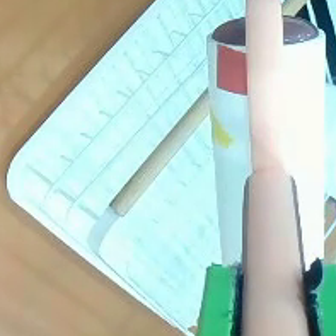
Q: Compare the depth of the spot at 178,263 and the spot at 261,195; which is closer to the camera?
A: spot at 261,195
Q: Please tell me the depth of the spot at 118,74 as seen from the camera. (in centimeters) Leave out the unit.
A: 54.2
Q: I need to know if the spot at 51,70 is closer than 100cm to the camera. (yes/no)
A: yes
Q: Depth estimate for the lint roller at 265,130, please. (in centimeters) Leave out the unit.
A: 17.5
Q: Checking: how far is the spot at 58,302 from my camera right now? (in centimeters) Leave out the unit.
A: 63.5
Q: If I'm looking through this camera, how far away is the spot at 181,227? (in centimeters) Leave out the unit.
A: 71.9
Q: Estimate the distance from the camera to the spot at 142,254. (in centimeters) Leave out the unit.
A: 68.6
